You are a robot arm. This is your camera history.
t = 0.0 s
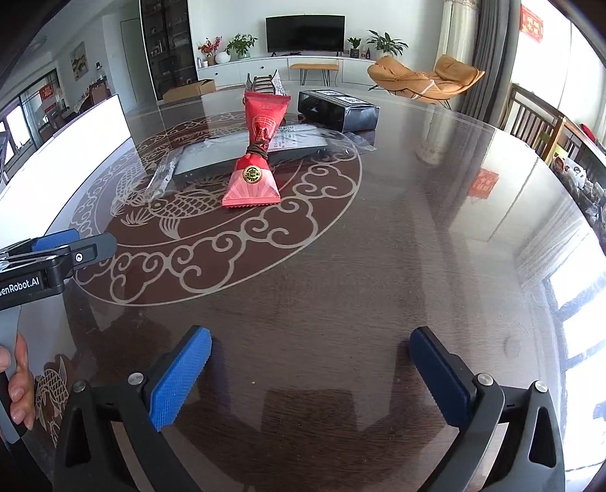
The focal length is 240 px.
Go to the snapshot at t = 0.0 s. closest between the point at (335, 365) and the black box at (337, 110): the point at (335, 365)
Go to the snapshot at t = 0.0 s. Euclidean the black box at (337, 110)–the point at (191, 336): 269 mm
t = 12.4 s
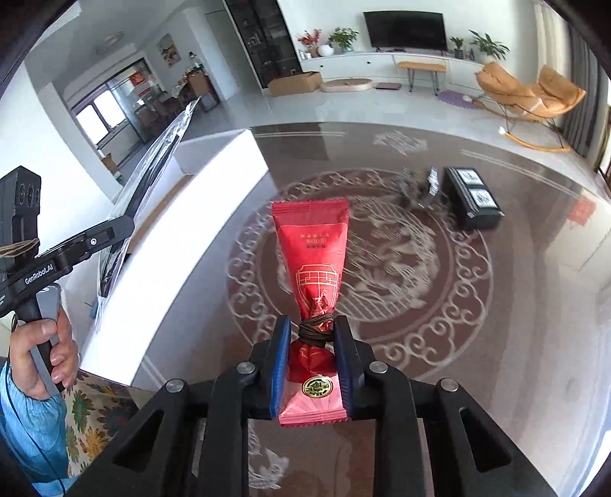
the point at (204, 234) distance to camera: 375 mm
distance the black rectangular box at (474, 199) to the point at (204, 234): 422 mm
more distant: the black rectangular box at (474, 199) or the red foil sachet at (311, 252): the black rectangular box
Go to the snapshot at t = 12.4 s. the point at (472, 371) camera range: 182 mm
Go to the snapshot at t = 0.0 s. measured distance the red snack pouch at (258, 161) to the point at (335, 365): 155 mm
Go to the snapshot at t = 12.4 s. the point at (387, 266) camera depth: 281 mm
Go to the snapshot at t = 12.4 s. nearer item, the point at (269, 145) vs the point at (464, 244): the point at (464, 244)
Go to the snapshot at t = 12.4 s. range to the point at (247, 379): 70 mm
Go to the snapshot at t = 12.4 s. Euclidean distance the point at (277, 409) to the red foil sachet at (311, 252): 74 mm
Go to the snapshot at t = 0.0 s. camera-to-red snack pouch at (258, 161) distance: 179 mm
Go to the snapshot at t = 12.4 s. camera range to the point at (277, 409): 67 mm
